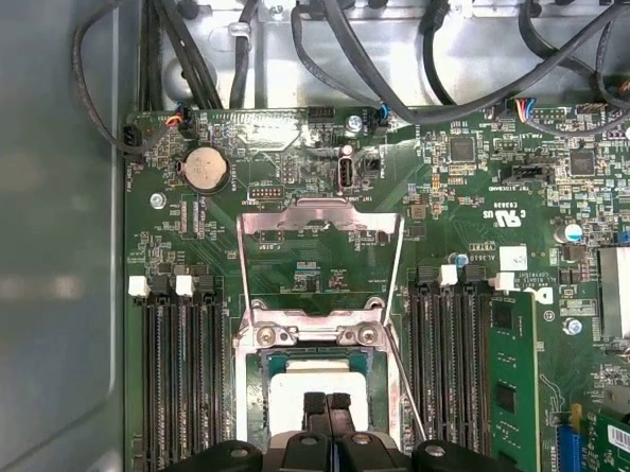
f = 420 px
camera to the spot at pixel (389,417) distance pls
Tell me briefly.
Approximately 19.2 cm.
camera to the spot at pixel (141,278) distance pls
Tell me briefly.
Approximately 17.9 cm.
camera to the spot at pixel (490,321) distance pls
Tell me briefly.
Approximately 18.9 cm.
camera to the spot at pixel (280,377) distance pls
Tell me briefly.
Approximately 18.6 cm.
